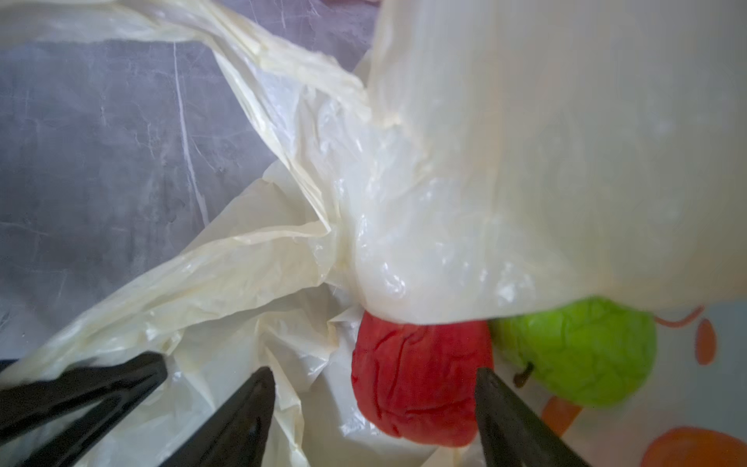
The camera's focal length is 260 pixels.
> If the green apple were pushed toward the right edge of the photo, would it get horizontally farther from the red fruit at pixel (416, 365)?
yes
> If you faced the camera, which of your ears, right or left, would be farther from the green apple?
right
